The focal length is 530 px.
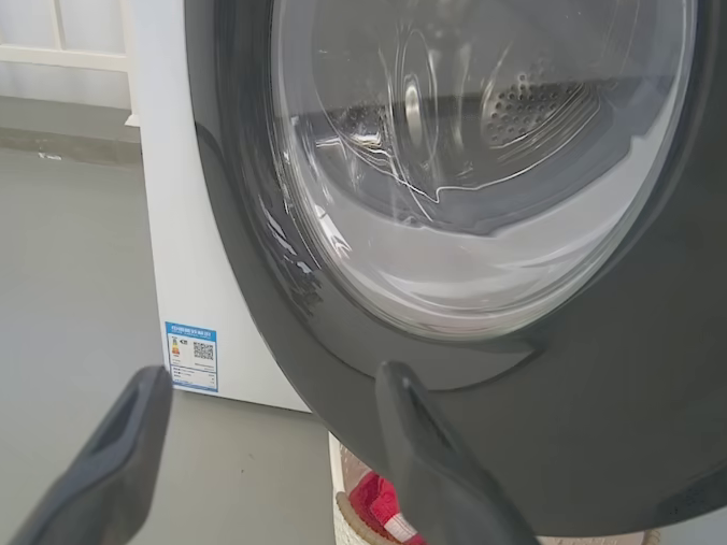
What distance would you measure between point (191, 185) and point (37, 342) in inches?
14.47

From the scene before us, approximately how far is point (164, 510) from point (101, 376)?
224 millimetres

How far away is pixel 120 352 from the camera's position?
0.694 metres

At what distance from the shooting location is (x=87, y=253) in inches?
33.91

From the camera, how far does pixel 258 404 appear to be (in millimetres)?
678

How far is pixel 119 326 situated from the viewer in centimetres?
73.6

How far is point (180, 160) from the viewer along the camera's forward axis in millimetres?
513

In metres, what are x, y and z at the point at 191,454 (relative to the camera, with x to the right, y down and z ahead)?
(-0.205, 0.220, 0.589)

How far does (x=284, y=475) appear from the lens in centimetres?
59.7

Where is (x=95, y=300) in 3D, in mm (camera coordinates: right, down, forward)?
(-420, 41, 766)

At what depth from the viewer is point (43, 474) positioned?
513 mm

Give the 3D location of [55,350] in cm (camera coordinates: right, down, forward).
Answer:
(-42.9, 10.7, 66.4)

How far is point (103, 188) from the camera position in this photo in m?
1.054

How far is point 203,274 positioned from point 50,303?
0.337 meters

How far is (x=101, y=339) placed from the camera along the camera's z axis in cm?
70.5
